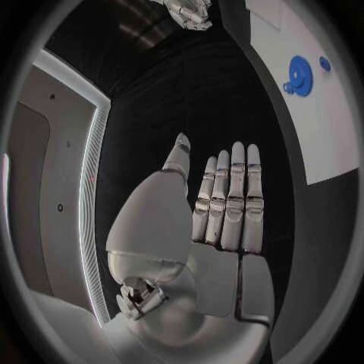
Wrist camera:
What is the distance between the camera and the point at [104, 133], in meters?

1.185 m

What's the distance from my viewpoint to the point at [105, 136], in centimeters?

115.1 cm

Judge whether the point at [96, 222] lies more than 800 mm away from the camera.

yes

